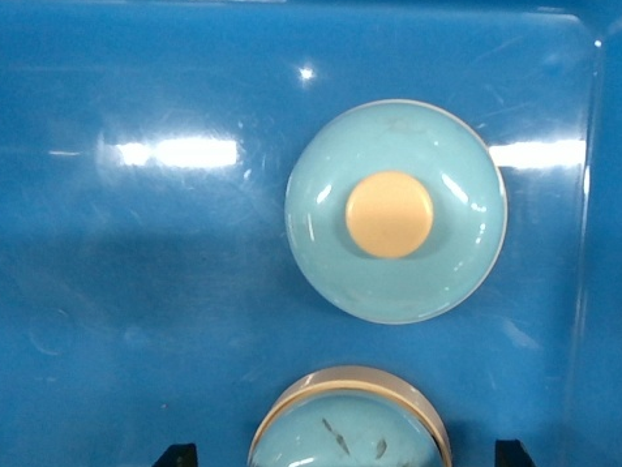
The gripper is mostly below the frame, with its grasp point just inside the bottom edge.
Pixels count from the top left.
[INFO] finger-to-blue tray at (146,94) gap (mm): 131
